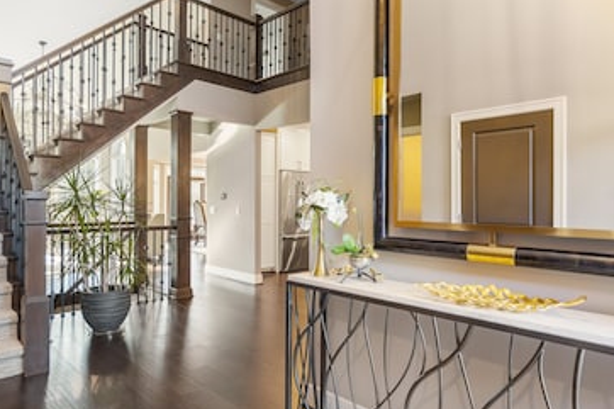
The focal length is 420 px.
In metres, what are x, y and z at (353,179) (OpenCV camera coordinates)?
(0.25, -0.14, 2.35)

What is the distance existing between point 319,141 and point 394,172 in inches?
22.9

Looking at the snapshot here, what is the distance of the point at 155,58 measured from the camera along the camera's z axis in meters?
6.16

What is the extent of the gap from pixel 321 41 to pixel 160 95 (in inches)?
132

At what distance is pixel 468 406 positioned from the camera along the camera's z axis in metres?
1.85

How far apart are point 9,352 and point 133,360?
2.77 ft

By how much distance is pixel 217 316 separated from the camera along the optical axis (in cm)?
458

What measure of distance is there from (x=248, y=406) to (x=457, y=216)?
5.64ft

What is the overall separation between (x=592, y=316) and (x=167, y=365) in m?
2.79

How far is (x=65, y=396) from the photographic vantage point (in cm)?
266

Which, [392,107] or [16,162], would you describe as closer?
[392,107]

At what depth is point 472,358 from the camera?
184 centimetres

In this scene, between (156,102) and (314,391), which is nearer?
(314,391)

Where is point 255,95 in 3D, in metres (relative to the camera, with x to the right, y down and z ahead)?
(-0.81, -1.65, 6.32)

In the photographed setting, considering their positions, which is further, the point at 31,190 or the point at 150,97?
the point at 150,97

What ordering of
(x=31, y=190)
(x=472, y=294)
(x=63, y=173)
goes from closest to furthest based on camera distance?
1. (x=472, y=294)
2. (x=31, y=190)
3. (x=63, y=173)

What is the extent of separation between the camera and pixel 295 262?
740cm

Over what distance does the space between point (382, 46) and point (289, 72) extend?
13.2 ft

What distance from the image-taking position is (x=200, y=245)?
1209cm

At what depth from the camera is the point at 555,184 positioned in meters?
1.62

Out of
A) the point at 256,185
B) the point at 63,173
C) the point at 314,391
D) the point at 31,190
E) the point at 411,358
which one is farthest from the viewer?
the point at 256,185

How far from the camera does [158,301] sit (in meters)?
5.18

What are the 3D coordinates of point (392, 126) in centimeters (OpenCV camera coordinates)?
(42, -40, 214)
